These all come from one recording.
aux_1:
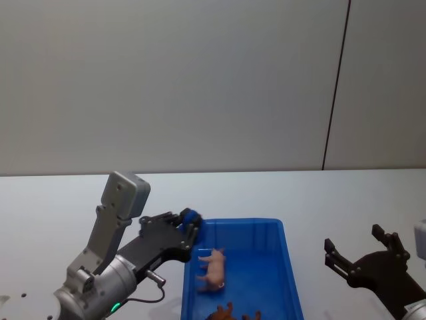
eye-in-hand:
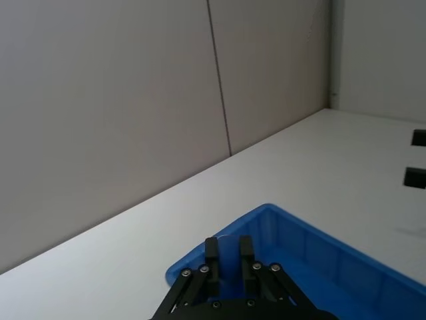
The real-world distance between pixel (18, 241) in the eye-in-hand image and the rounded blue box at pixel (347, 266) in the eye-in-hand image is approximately 48.1 cm.
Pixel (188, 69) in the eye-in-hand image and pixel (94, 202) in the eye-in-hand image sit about 31.4 cm from each other.
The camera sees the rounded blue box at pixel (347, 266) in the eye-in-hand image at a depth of 28.8 cm.
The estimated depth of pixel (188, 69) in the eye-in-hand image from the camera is 53.1 cm.
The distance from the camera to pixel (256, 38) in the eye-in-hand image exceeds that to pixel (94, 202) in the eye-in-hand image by 13.3 cm.
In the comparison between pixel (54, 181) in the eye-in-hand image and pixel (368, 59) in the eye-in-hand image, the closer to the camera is pixel (54, 181) in the eye-in-hand image.
